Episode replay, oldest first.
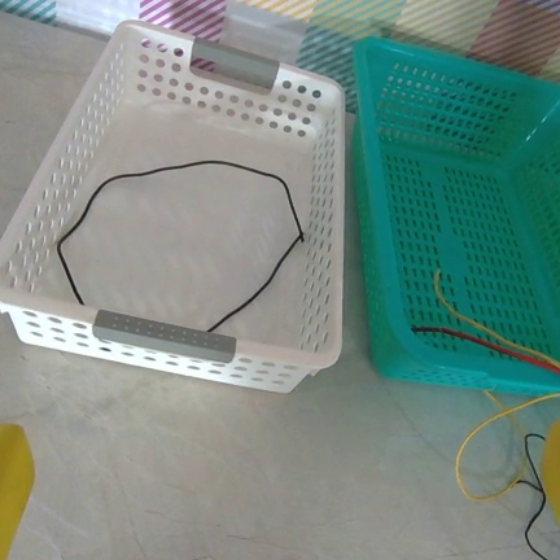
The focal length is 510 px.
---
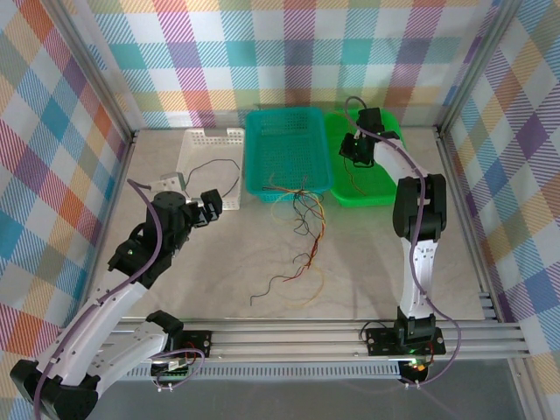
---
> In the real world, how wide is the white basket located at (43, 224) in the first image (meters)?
0.210m
